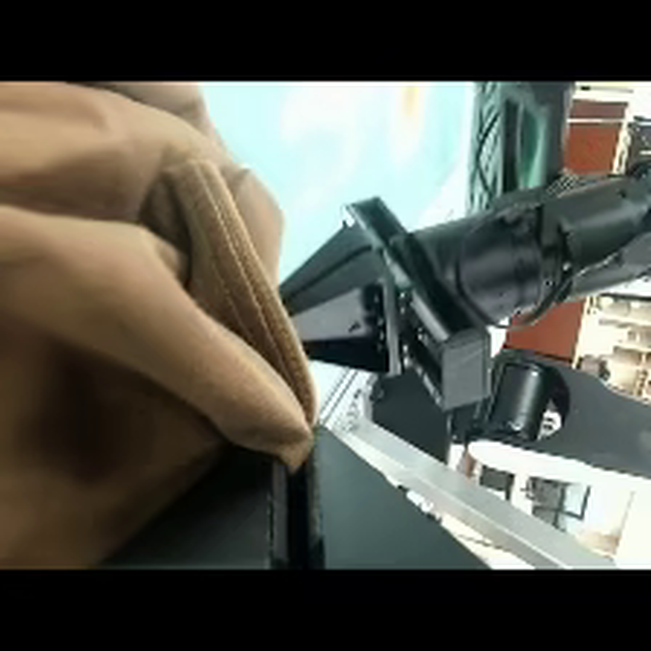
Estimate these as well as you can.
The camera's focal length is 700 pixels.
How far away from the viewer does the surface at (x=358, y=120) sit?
About 48.7cm

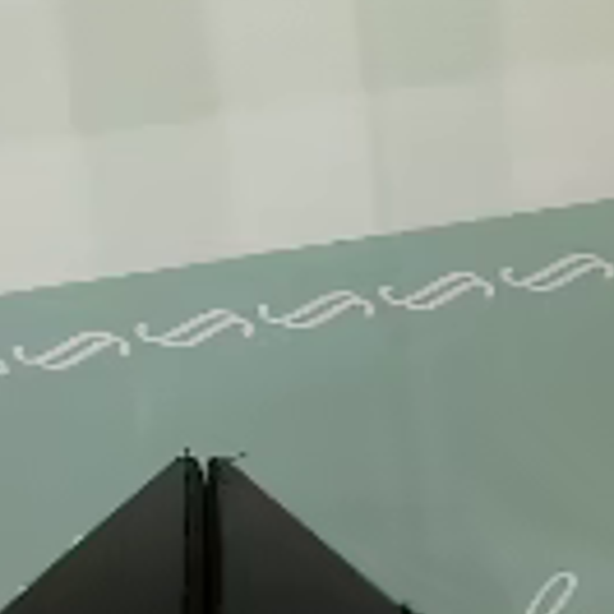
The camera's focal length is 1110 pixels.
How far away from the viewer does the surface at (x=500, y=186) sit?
About 31.7cm

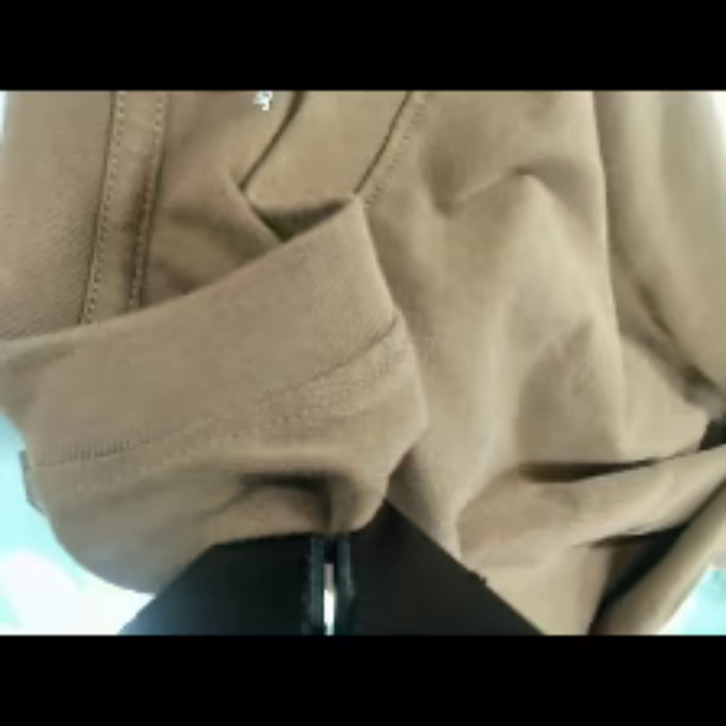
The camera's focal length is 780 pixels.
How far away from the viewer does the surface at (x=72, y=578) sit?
About 18.6cm

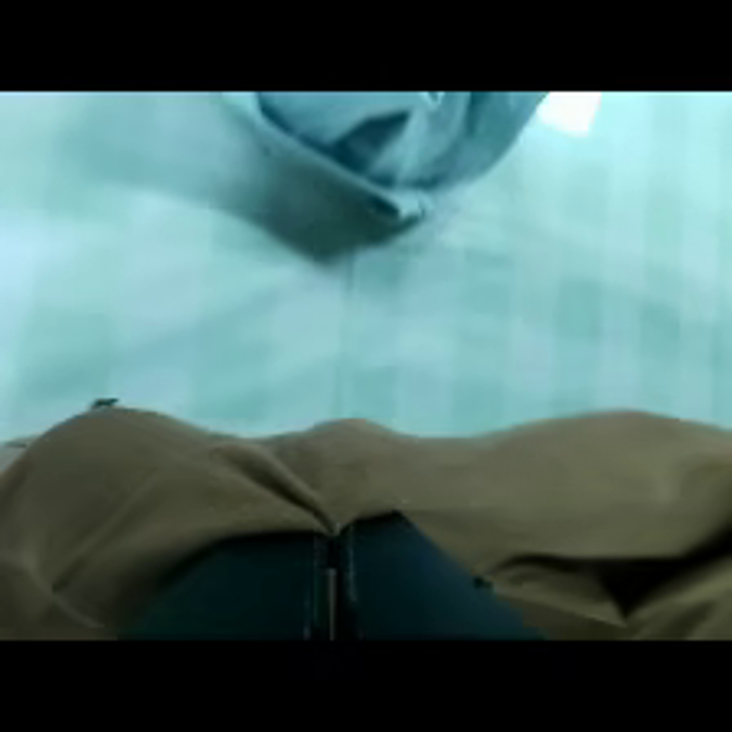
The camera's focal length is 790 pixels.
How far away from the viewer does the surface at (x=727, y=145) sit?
About 60.1cm

